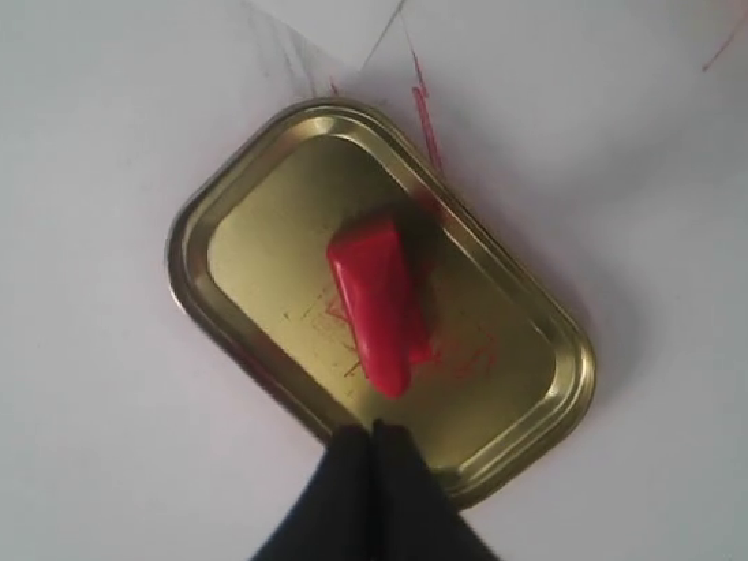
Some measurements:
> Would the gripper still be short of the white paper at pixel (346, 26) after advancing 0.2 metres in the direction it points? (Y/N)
N
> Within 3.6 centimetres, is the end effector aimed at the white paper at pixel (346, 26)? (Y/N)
N
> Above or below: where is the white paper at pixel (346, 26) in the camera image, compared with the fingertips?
above
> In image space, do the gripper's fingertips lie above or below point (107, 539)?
above
